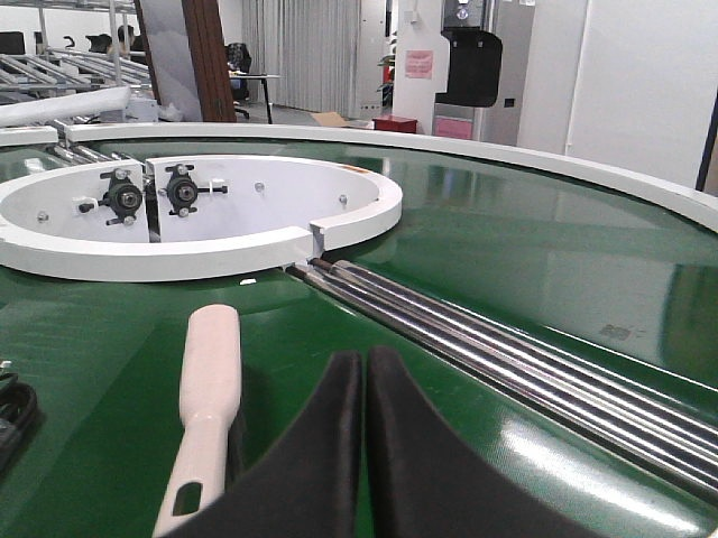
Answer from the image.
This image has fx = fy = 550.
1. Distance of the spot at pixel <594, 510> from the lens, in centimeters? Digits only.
33.4
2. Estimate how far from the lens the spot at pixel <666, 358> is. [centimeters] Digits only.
51.3
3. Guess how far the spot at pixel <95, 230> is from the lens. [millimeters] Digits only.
1001
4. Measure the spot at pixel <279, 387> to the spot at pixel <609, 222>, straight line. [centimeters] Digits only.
70.6
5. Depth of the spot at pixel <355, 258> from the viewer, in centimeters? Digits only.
73.9
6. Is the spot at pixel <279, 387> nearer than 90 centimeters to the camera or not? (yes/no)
yes
